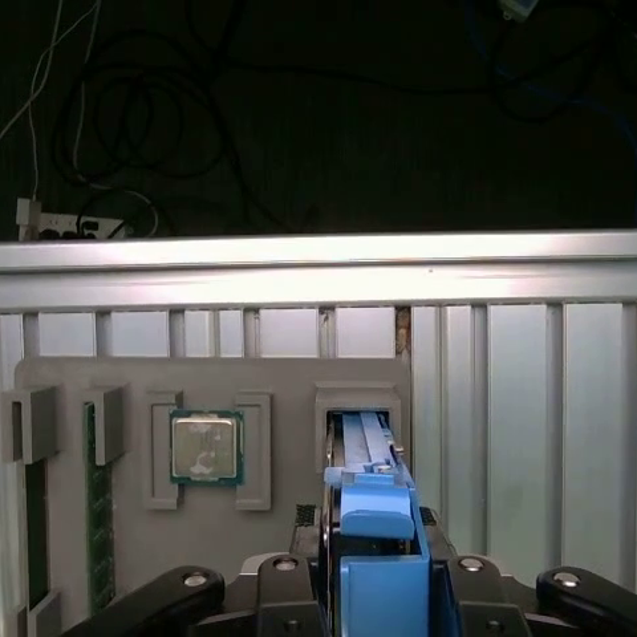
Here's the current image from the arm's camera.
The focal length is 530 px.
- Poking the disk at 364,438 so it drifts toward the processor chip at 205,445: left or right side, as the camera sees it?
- Right.
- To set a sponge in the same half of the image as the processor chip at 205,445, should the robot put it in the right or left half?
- Left.
